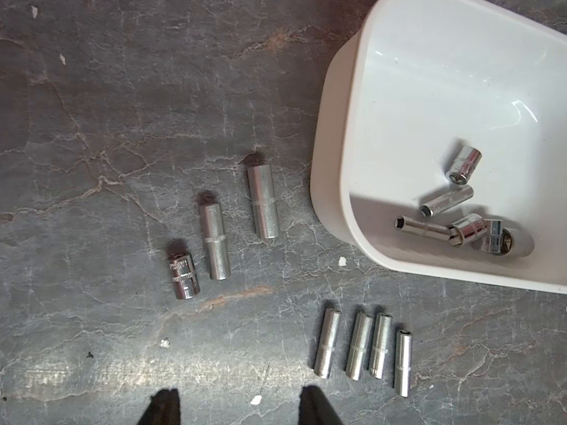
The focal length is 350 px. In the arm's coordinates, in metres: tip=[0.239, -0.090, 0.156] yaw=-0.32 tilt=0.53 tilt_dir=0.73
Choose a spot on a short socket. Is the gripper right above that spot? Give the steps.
Short socket: at (466, 161)
Spot straight below the gripper: (180, 287)
Error right in the image: about 0.234 m
Error up in the image: about 0.081 m
Image right, in the arm's axes = (cos(yaw), sin(yaw)) = (cos(-0.32), sin(-0.32)) = (0.949, -0.315)
Image up, in the arm's axes = (-sin(yaw), cos(yaw)) = (0.315, 0.949)
Move = error right * image right + error up * image up = 0.234 * (0.949, -0.315) + 0.081 * (0.315, 0.949) = (0.248, 0.003) m
Target = tip + move = (0.239, -0.090) + (0.248, 0.003) = (0.487, -0.087) m
Distance to move = sqrt(0.248^2 + 0.003^2) = 0.248 m
Lined up (within 0.02 m)? 0.248 >= 0.02, so no
